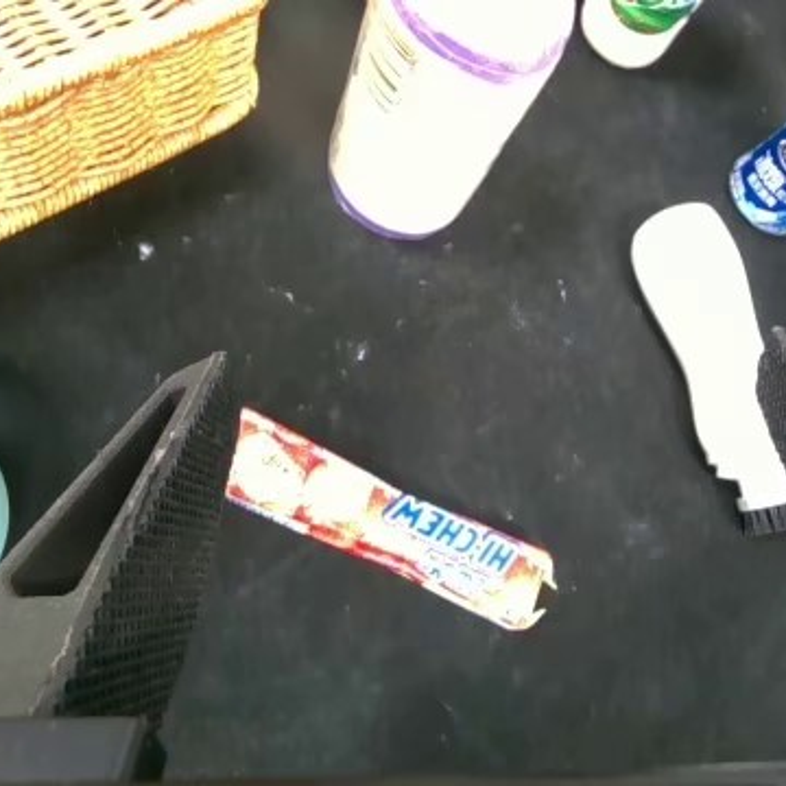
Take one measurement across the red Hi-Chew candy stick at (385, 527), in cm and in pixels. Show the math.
Actual size ~ 2.6 cm
Edge pixels: (369, 560), (401, 495)
Size in pixels = sqrt((401 - 369)**2 + (560 - 495)**2) = 72 px
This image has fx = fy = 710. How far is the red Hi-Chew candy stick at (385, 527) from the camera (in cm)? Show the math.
Depth = focal length * actual size / size in pixels = 710 * 2.6 / 72 = 25.6 cm
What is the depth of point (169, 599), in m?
0.091
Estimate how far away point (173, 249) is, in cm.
27.1
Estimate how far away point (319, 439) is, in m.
0.265
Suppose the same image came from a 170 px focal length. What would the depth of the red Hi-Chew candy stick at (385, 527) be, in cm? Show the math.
Depth = focal length * actual size / size in pixels = 170 * 2.6 / 72 = 6.1 cm
